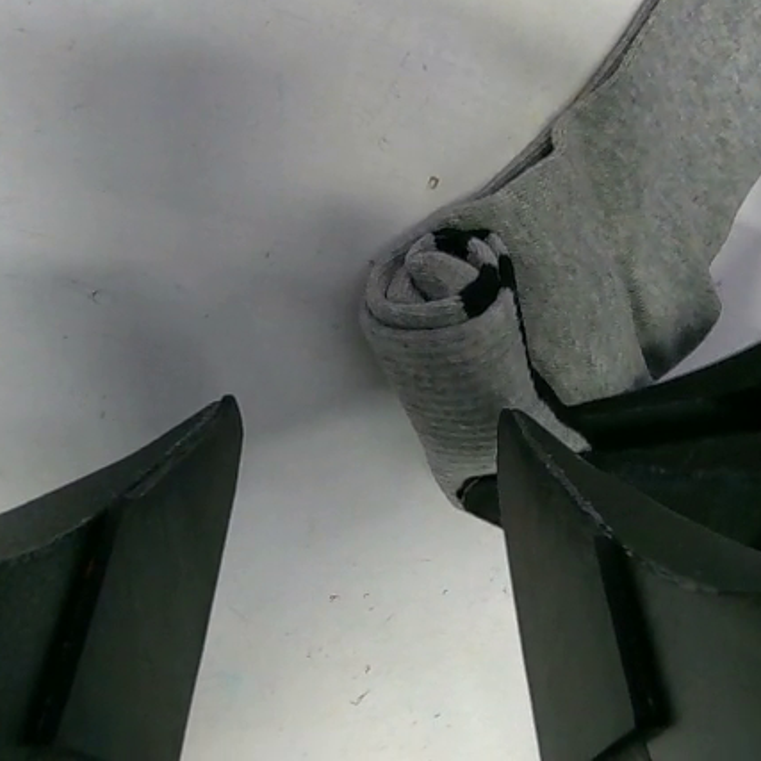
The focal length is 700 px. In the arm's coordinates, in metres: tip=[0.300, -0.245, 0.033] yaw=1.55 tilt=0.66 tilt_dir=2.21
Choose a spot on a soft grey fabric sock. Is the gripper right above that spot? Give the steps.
Soft grey fabric sock: at (558, 289)
Spot straight below the gripper: (318, 370)
Offset right in the image ≈ 0.071 m
Offset up in the image ≈ 0.007 m
Image right, in the arm's axes = (cos(yaw), sin(yaw)) = (cos(1.55), sin(1.55)) = (0.021, 1.000)
Image up, in the arm's axes = (-sin(yaw), cos(yaw)) = (-1.000, 0.021)
Move = offset right × image right + offset up × image up = 0.071 × (0.021, 1.000) + 0.007 × (-1.000, 0.021) = (-0.006, 0.071) m
Goal = tip + move = (0.300, -0.245) + (-0.006, 0.071) = (0.294, -0.174) m
Length of the move = √((-0.006)² + 0.071²) = 0.071 m
Lined up (within 0.02 m)? 0.071 ≥ 0.02, so no
